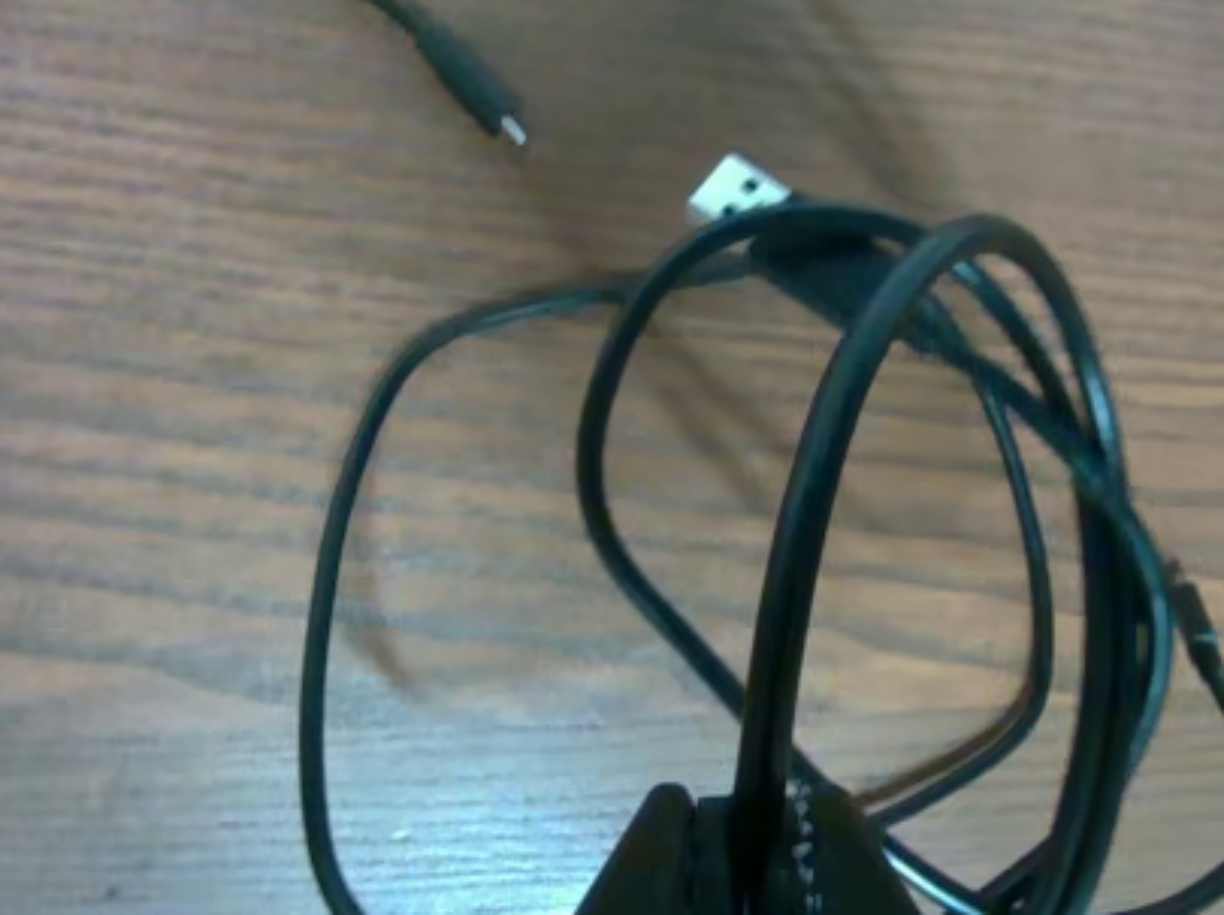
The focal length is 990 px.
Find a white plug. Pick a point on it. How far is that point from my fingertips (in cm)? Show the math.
Where the fingertips would meet: pixel (740, 843), depth: about 9.5 cm
White plug: pixel (738, 188), depth: about 23.5 cm
Ahead = object depth - fingertip depth = 23.5 - 9.5 = 14.0 cm
Right of the fingertips: about -0.2 cm
Down from the fingertips: about -10.7 cm
Total distance = sqrt(ahead^2 + right^2 + down^2) = sqrt(14.0^2 + (-0.2)^2 + (-10.7)^2) = 17.6 cm
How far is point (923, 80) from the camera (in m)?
0.246
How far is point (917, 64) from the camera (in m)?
0.246
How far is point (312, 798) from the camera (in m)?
0.213
